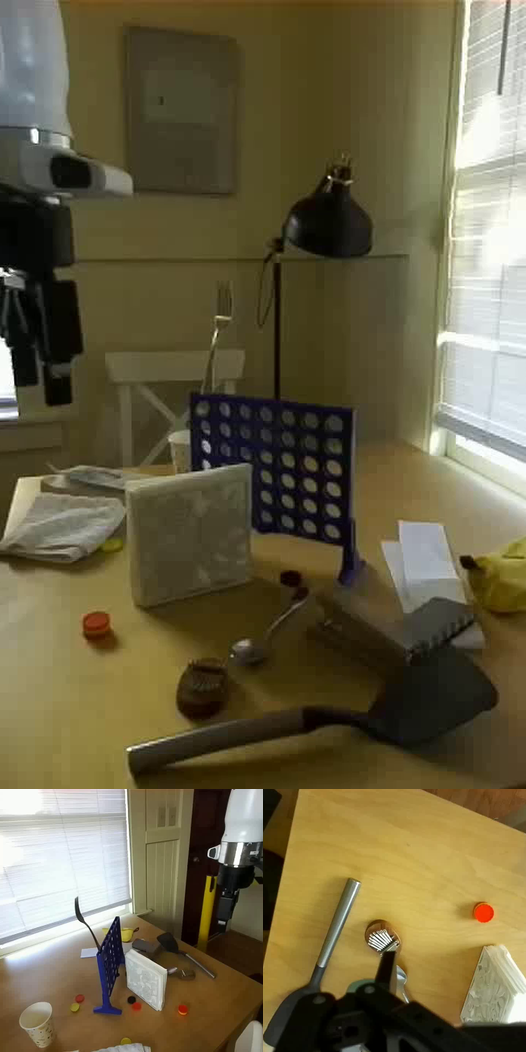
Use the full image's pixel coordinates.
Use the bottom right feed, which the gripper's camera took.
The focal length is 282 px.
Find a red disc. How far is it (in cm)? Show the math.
Position in the image: (484, 912)
Endpoints: (472, 912), (494, 912)
Size in pixels = 494 - 472 = 22 px
Actual size ≈ 3.7 cm
Distance from the camera = focal length * actual size / size in pixels = 282 * 3.7 / 22 = 47.4 cm
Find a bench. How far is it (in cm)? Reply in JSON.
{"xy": [422, 862], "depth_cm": 45.8}
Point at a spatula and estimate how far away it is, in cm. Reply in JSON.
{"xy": [317, 976], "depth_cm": 49.5}
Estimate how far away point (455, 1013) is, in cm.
55.7
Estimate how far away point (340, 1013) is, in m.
0.110
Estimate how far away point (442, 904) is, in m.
0.482
